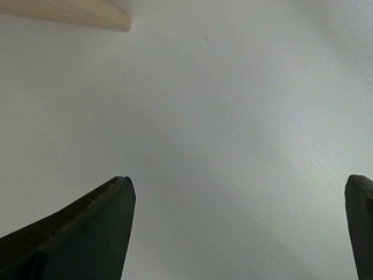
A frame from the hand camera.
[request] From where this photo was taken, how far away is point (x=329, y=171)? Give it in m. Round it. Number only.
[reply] 0.42
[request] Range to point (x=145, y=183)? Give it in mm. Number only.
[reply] 441
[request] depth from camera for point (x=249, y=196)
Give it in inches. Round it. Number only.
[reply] 17
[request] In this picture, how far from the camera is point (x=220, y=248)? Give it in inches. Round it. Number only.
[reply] 17
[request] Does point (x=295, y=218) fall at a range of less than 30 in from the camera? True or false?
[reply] True.
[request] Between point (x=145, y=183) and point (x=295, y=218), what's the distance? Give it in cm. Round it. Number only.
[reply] 15
